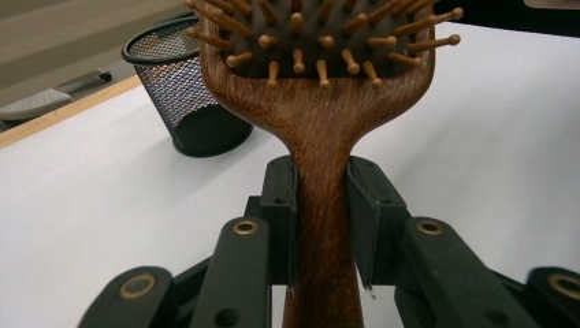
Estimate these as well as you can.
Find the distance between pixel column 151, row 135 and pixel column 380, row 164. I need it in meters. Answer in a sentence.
That's roughly 0.235 metres.
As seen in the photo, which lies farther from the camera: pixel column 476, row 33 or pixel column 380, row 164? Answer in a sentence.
Pixel column 476, row 33 is further away.
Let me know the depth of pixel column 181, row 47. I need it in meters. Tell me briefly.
0.262 metres from the camera.
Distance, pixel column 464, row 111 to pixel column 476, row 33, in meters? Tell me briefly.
Roughly 0.200 metres.
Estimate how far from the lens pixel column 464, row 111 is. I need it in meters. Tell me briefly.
Close to 0.283 metres.
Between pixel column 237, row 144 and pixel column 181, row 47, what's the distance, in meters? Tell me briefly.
Around 0.099 metres.
